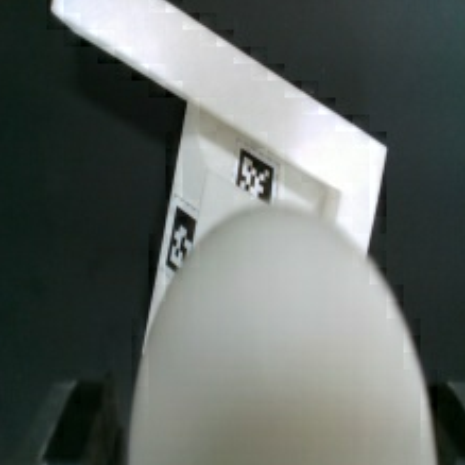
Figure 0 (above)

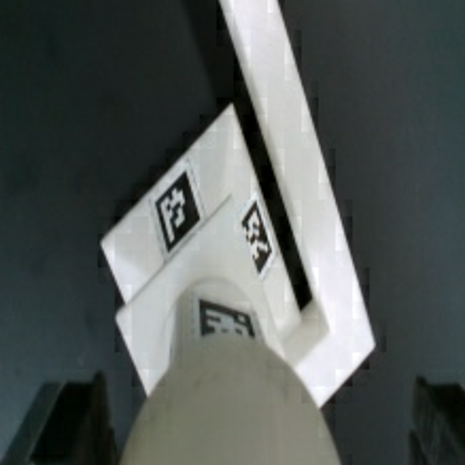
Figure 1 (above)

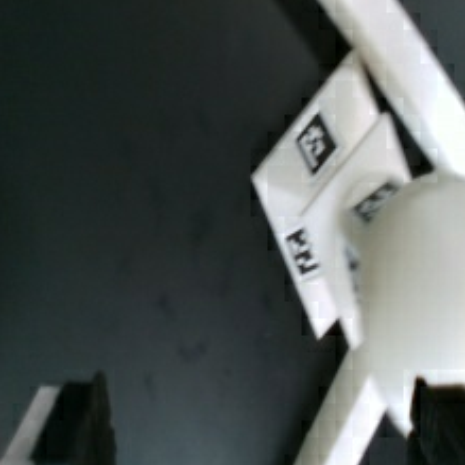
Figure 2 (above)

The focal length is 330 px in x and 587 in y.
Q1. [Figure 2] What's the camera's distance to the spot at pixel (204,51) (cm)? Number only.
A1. 23.2

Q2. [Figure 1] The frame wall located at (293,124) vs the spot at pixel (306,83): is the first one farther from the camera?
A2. No

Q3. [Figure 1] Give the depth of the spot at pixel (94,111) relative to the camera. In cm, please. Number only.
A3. 18.6

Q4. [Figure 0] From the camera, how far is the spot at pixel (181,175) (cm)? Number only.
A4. 18.6

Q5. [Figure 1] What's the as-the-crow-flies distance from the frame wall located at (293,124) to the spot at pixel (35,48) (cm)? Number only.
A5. 13.8

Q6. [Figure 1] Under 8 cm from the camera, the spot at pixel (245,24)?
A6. No

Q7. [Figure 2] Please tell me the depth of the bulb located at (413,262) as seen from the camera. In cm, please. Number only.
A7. 12.4

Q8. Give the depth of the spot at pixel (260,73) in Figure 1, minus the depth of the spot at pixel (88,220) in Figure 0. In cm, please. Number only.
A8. -3.2

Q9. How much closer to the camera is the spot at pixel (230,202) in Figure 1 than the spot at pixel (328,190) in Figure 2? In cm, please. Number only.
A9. 4.6

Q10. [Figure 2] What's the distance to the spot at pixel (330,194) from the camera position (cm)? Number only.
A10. 18.2

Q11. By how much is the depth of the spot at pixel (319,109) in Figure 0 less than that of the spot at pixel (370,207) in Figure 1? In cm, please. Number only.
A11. 3.9

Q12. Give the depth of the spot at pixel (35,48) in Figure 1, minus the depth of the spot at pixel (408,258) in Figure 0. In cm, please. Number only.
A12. -3.5

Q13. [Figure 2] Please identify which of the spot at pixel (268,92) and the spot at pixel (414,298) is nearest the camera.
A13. spot at pixel (414,298)

